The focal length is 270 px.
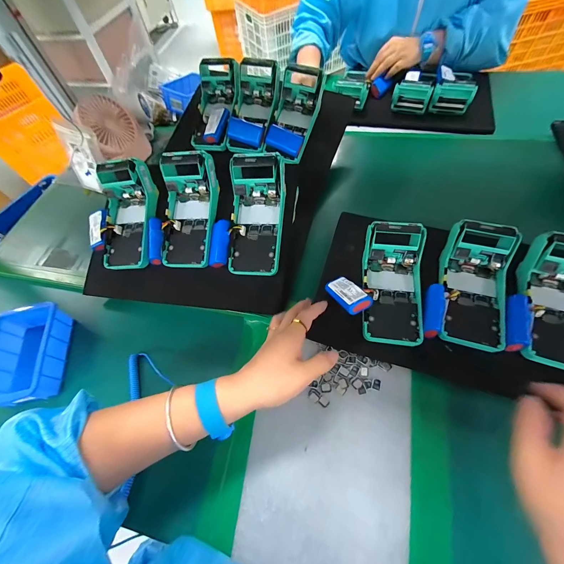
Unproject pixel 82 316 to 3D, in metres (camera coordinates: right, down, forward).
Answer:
(-0.341, 0.061, 0.436)

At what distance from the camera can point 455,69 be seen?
26.75 inches

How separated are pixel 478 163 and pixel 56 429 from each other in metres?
0.966

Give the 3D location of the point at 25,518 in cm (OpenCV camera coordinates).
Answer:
(-17.0, 15.7, 16.1)

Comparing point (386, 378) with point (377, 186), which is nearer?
point (386, 378)

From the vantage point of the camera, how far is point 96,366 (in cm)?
39.3

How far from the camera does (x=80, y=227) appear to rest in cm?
54.8

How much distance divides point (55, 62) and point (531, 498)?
3.573 ft

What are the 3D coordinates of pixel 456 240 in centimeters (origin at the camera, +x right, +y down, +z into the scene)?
(24.1, -5.5, 38.3)

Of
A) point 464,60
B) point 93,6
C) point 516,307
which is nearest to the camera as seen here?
point 516,307

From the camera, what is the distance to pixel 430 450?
0.315m

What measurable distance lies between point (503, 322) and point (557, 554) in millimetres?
225

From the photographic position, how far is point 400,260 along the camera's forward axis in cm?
39.7

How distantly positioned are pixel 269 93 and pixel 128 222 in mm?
368

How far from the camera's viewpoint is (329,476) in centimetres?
30.3

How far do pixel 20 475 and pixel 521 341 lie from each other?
50.7 centimetres

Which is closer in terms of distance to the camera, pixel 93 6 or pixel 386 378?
pixel 386 378

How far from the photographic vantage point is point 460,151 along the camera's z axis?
2.466 ft

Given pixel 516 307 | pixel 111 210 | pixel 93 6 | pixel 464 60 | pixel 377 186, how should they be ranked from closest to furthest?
pixel 516 307 → pixel 111 210 → pixel 93 6 → pixel 464 60 → pixel 377 186

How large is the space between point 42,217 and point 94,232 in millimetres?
193

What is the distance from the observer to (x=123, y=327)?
1.408ft

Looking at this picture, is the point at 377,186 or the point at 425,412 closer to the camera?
the point at 425,412

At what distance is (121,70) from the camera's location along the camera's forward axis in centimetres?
65.3
